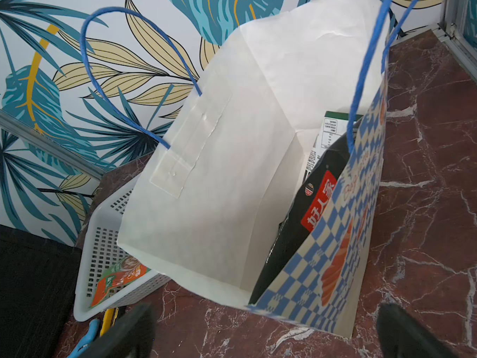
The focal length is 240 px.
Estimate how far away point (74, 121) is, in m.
0.755
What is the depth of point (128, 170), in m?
0.844
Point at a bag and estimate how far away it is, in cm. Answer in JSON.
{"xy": [217, 187], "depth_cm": 33.2}
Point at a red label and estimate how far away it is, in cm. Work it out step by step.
Position in the image: (327, 181)
Edges: (306, 228), (333, 175)
Size in pixels = sqrt((333 - 306)**2 + (228 - 175)**2) = 59 px
Actual size ~ 4.5 cm
Distance from the camera = focal length * actual size / size in pixels = 240 * 4.5 / 59 = 18.3 cm
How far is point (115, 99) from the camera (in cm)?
69.7
